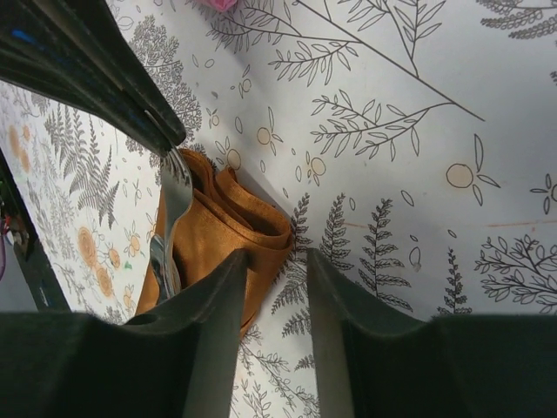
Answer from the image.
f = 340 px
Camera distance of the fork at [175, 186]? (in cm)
14.1cm
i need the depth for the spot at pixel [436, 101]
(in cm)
11.4cm
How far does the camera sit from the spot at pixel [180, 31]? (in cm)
19.1cm
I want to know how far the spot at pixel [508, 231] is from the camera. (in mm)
107mm
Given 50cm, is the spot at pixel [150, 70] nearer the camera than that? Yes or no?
yes
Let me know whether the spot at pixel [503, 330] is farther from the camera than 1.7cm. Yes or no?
yes
